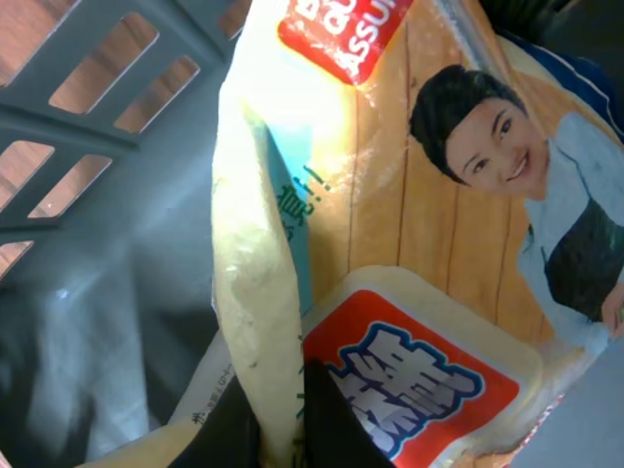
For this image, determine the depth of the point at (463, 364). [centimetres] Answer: 7.8 centimetres
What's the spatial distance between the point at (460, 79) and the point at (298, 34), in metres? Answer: 0.028 metres
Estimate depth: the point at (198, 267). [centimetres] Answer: 13.9 centimetres
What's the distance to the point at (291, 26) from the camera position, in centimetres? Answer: 6.7 centimetres
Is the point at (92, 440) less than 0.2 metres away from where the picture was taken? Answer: Yes
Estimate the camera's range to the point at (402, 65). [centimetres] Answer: 6.9 centimetres
